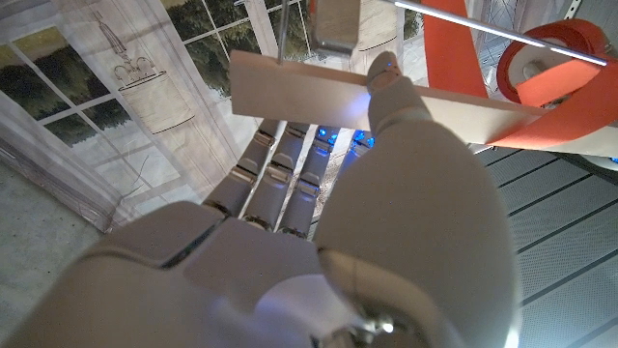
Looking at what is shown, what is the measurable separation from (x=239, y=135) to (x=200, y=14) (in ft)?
0.868

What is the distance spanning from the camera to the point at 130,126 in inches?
20.71

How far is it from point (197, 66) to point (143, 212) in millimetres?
460

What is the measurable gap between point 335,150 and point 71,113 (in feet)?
2.207

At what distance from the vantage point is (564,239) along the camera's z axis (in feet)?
4.180

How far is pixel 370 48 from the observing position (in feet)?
1.900

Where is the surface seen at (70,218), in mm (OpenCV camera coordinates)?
(-718, 102, 635)

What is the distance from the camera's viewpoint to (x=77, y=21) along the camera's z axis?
1.320ft

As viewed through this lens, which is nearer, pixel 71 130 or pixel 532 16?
pixel 71 130

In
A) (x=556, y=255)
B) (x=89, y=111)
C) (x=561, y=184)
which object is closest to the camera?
(x=89, y=111)

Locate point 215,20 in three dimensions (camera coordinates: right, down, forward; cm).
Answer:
(-20.8, -31.8, 45.9)

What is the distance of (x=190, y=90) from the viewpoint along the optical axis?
51.8cm

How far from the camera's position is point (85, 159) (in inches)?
21.36

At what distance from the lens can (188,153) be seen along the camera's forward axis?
60.6 centimetres

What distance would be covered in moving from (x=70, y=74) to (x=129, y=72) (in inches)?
4.14

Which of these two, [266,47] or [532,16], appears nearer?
[266,47]

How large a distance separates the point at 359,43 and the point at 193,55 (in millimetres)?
407

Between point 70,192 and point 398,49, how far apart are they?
968 millimetres

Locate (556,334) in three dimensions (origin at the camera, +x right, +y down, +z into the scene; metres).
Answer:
(1.224, 0.711, 1.080)

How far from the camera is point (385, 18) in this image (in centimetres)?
54.9

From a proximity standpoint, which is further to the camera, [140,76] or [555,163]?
[555,163]

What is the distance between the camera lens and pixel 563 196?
140.5 centimetres

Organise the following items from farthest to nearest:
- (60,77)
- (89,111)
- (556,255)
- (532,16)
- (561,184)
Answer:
1. (561,184)
2. (556,255)
3. (532,16)
4. (89,111)
5. (60,77)
